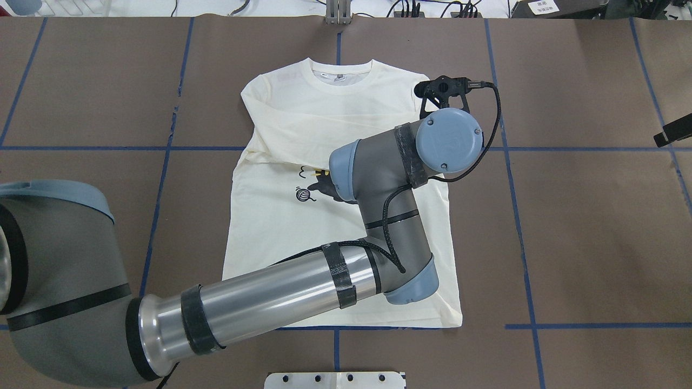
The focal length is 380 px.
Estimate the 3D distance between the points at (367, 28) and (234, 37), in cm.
36.0
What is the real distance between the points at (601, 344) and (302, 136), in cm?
76.9
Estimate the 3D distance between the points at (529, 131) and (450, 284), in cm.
43.9
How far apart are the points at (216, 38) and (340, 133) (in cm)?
44.2
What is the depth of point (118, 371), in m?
0.396
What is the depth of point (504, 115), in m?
0.937
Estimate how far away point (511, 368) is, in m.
0.733
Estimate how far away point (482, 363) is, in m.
0.737
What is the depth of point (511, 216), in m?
0.846
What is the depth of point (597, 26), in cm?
103.8
